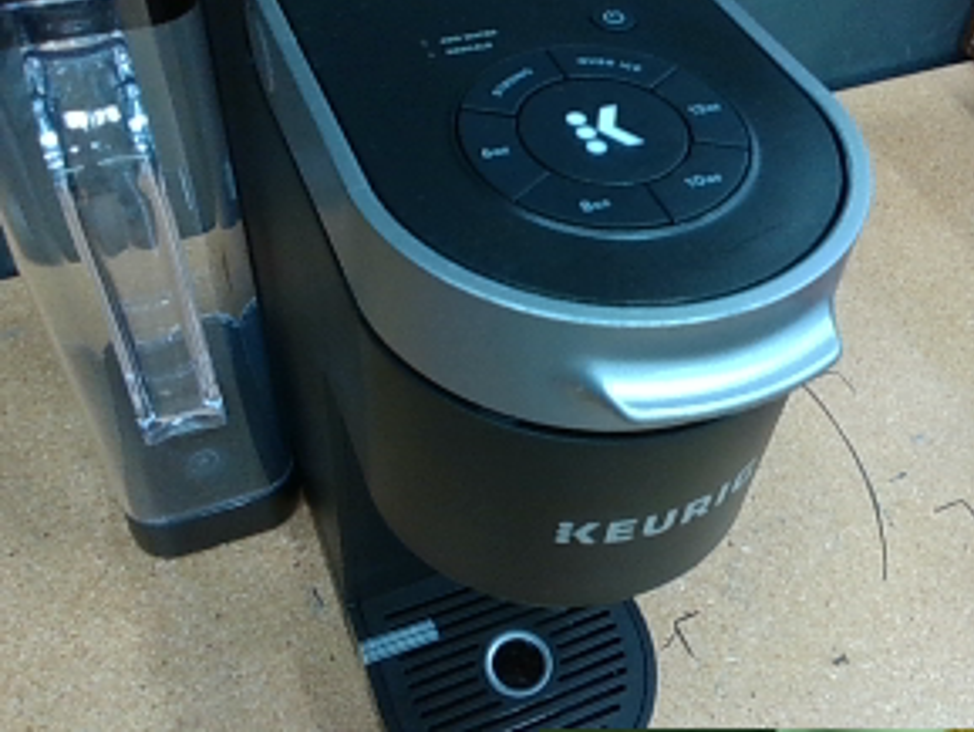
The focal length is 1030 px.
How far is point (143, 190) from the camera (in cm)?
28.2
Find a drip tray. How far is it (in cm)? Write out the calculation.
Position in the image: (460, 659)
Edge pixels: (362, 654), (652, 654)
Size in pixels = 652 - 362 = 290 px
Actual size ≈ 12.2 cm
Depth = focal length · actual size / size in pixels = 1030 · 12.2 / 290 = 43.3 cm
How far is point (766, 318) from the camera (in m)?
0.201
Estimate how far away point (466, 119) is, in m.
0.230
